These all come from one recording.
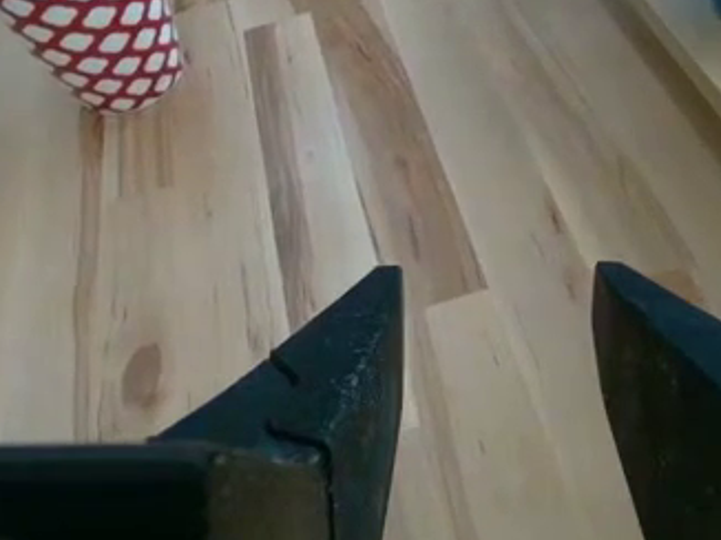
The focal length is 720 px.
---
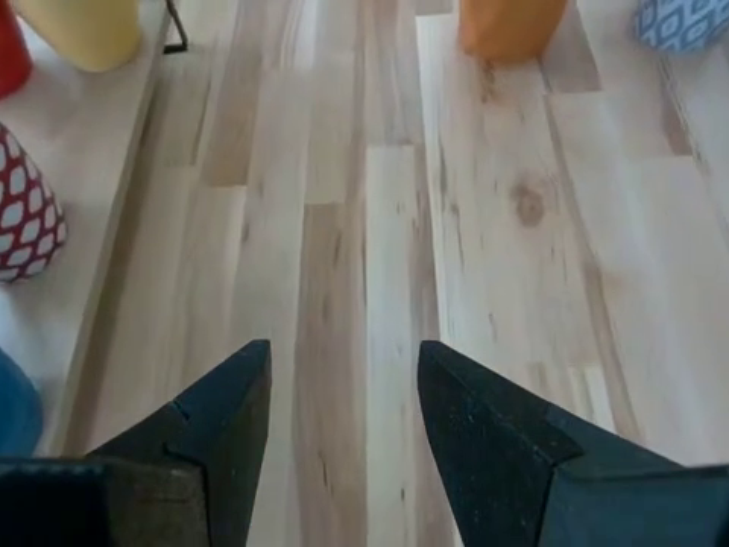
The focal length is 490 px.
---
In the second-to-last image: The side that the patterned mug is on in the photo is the left.
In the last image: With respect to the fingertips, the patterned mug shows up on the right side of the frame.
